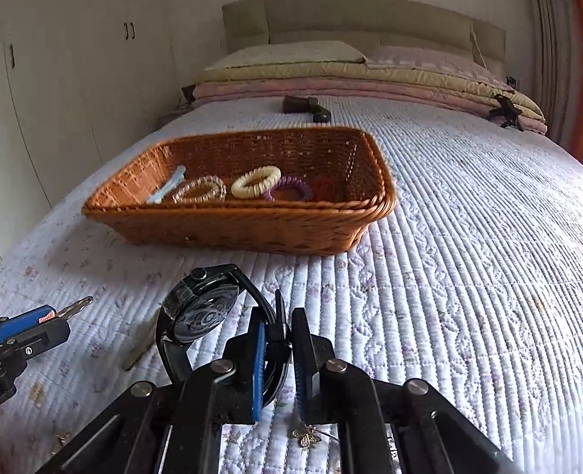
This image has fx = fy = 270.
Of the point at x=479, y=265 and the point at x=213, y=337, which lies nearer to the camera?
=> the point at x=213, y=337
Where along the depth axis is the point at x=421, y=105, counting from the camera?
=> 85.4cm
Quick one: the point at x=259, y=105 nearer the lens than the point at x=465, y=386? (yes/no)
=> no
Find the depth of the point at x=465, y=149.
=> 44.7cm
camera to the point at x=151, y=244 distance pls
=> 24.7cm
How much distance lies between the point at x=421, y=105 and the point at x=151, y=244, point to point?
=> 103.5cm
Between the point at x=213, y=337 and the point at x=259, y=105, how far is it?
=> 82.5cm
